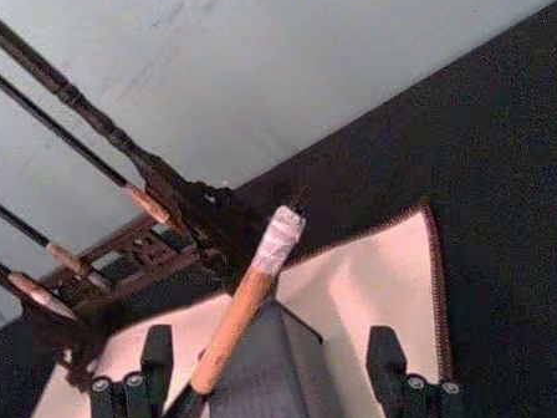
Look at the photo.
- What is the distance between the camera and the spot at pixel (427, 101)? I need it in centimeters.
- About 40 cm.
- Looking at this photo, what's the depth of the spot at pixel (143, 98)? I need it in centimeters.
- About 49 cm.
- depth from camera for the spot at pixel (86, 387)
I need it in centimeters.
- About 50 cm.
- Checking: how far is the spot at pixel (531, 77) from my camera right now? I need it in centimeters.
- About 33 cm.
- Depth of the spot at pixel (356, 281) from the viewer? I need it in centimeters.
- About 32 cm.
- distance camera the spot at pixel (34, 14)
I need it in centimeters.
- About 44 cm.
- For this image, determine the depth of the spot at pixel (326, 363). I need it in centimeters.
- About 29 cm.
